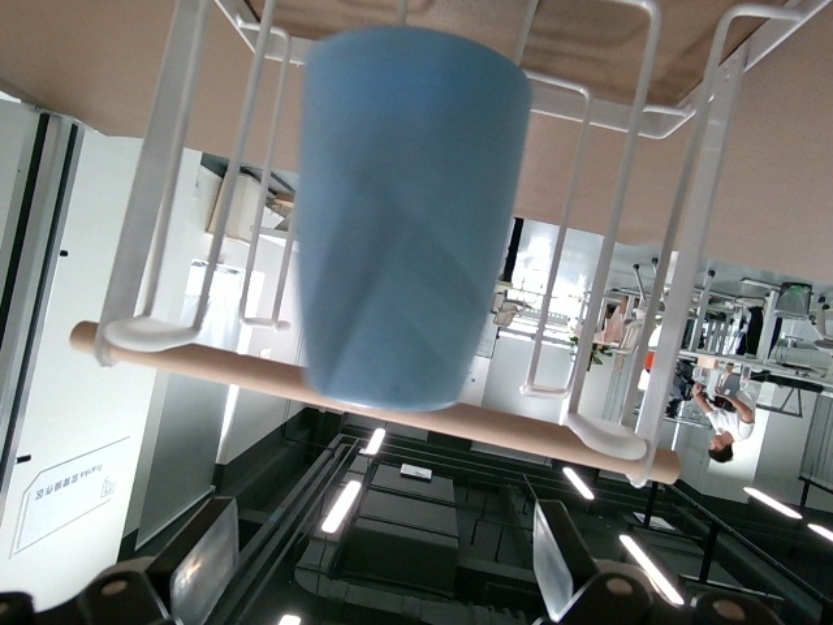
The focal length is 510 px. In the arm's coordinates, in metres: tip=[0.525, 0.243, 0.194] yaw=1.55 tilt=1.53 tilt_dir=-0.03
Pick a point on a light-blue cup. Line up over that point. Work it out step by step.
Light-blue cup: at (418, 113)
Where the gripper would land: (409, 414)
Offset right in the image ≈ -0.015 m
Offset up in the image ≈ 0.030 m
Image right, in the arm's axes = (cos(yaw), sin(yaw)) = (cos(1.55), sin(1.55)) = (0.021, 1.000)
Image up, in the arm's axes = (-sin(yaw), cos(yaw)) = (-1.000, 0.021)
Move = offset right × image right + offset up × image up = -0.015 × (0.021, 1.000) + 0.030 × (-1.000, 0.021) = (-0.030, -0.014) m
New position = tip + move = (0.525, 0.243) + (-0.030, -0.014) = (0.495, 0.229) m
Length of the move = √((-0.030)² + (-0.014)²) = 0.033 m
Already lined up (within 0.02 m)? 0.033 ≥ 0.02, so no
